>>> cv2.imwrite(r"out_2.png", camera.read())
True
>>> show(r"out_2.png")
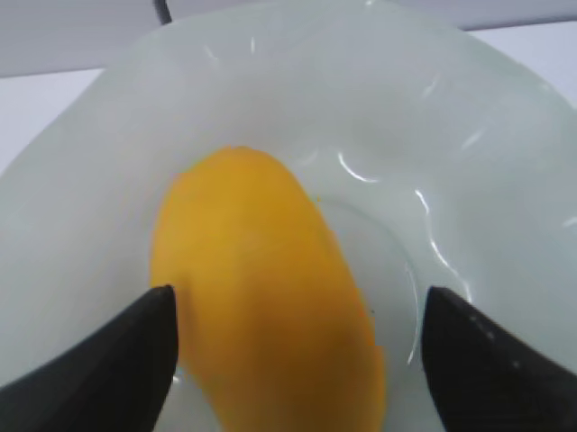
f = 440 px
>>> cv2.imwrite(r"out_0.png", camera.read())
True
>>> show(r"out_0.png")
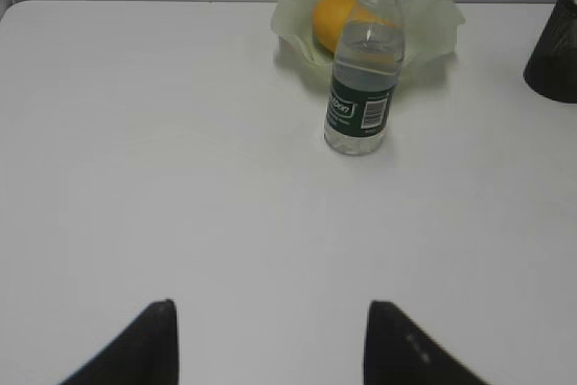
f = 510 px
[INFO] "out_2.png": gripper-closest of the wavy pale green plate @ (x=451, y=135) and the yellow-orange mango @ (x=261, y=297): the yellow-orange mango
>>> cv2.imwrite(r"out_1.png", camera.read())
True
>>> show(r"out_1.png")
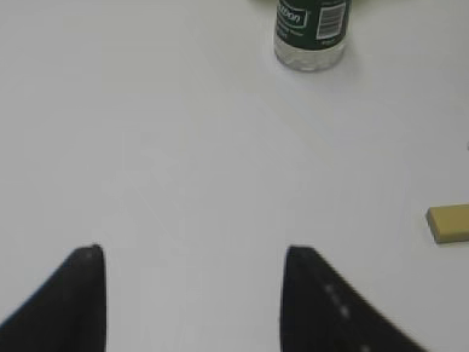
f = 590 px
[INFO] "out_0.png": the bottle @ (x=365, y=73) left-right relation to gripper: right
